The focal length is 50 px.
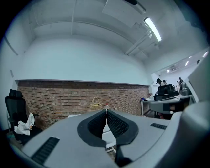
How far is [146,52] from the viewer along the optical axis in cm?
211.8

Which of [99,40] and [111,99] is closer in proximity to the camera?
[111,99]

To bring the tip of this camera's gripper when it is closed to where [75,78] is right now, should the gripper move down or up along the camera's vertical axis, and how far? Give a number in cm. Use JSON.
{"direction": "up", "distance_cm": 17.9}

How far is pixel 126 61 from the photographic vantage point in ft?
5.650

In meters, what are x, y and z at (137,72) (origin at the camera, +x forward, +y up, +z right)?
(1.870, 0.506, 1.300)

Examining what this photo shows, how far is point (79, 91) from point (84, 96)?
0.467ft

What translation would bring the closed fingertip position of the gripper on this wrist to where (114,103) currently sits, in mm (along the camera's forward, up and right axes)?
(1146, -435, 220)

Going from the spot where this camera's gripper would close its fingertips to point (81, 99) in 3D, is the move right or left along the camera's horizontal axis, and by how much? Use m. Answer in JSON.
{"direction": "left", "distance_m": 0.529}

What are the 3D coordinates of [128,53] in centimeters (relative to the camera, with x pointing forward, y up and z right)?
(186.3, 139.6, 99.9)

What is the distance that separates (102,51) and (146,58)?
3.036m

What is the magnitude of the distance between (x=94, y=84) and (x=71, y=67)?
61.6 centimetres

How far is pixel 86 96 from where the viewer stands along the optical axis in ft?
3.305

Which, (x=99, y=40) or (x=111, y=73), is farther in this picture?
(x=99, y=40)

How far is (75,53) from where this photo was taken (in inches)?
37.99

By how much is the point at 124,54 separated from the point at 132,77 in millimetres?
992

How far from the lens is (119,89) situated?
1416 millimetres

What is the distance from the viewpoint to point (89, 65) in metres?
1.060

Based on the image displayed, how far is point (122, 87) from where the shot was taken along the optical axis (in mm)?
1489

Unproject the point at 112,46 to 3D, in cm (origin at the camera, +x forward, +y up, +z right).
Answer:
(158.8, 145.0, 22.6)

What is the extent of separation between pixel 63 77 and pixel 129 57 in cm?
245.3

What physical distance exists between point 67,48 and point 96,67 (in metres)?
0.935

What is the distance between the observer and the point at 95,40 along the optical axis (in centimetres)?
131.5

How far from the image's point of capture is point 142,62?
2531 mm

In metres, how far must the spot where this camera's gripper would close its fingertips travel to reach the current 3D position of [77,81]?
0.981

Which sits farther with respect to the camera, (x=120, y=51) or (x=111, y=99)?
(x=120, y=51)

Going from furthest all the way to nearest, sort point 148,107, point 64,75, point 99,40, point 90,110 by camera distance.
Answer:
point 148,107, point 99,40, point 90,110, point 64,75

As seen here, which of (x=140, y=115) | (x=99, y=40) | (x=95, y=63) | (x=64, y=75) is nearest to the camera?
(x=64, y=75)
